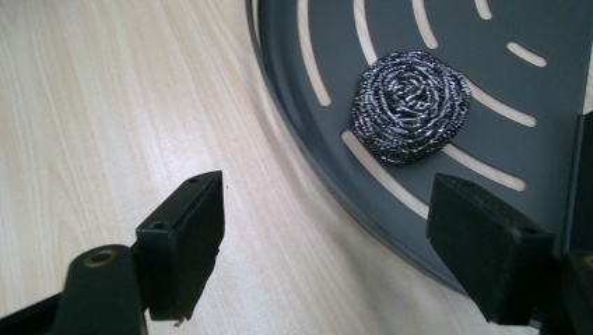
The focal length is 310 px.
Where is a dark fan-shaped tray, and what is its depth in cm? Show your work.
Position in the image: (519, 145)
Edge pixels: (299, 144), (579, 144)
Span in the image = 579 - 299 = 280 px
Real span ≈ 16.2 cm
Depth = focal length * real span / span in the image = 310 * 16.2 / 280 = 17.9 cm
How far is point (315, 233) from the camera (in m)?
0.18
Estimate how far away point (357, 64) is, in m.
0.20
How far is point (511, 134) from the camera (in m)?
0.18
